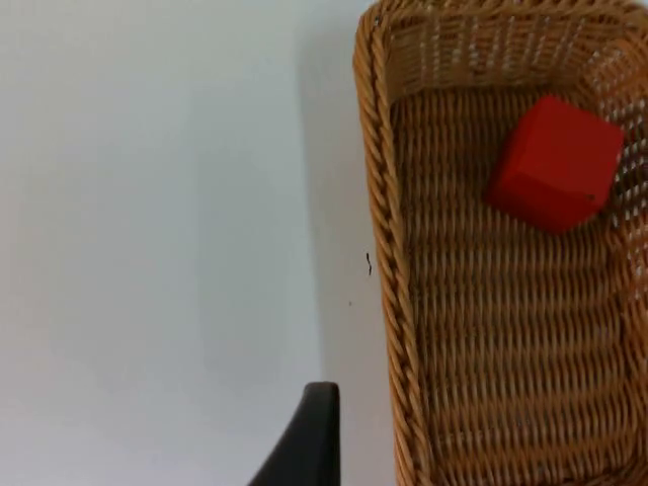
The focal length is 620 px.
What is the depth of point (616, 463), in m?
0.354
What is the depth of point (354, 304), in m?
0.367
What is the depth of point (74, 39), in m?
0.386
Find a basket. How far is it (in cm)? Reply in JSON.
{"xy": [516, 324], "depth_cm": 36.6}
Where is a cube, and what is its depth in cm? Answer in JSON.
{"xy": [552, 177], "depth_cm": 33.0}
